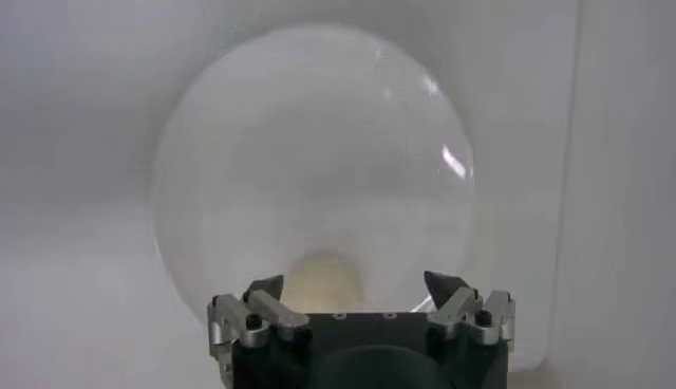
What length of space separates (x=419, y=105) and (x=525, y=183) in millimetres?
182

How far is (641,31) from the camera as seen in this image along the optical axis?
372 millimetres

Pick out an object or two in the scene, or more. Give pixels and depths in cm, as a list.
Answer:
- baozi (322, 284): 34.9 cm

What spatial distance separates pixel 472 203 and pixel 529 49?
19.7cm

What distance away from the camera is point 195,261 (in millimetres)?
307

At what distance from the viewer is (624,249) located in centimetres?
38.5

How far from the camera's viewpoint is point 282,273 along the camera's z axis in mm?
336

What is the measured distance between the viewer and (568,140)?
43.8 centimetres

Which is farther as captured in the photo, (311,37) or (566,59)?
(566,59)

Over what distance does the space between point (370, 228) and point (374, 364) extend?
0.231 meters

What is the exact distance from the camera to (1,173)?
26.3 cm

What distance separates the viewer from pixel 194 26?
0.294 m

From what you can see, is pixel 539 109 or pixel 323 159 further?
pixel 539 109

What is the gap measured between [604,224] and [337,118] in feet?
1.113

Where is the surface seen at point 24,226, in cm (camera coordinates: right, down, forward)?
(-24.9, 2.0, 27.1)

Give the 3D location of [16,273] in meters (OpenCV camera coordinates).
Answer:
(-0.256, 0.057, 0.272)

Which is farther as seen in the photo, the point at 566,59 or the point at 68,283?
the point at 566,59

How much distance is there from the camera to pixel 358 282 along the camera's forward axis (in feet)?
1.186
